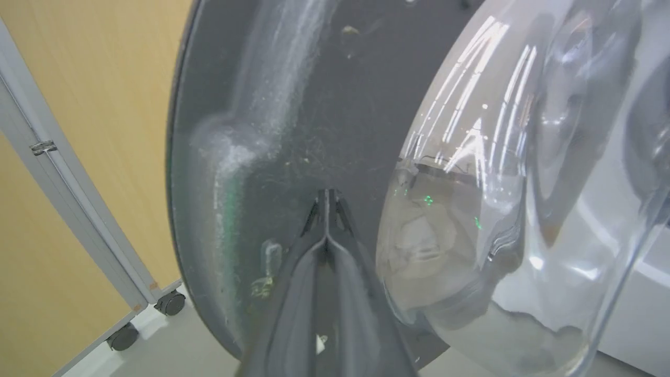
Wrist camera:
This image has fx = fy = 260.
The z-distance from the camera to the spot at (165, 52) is 560 mm.
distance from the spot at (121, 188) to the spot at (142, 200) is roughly 52 mm
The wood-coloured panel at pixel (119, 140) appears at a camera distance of 544 mm.
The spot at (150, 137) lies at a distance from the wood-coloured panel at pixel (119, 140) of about 61 mm.
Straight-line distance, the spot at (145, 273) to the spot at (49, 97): 452 mm.
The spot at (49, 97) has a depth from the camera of 443 mm.
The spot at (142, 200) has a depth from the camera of 608 mm.
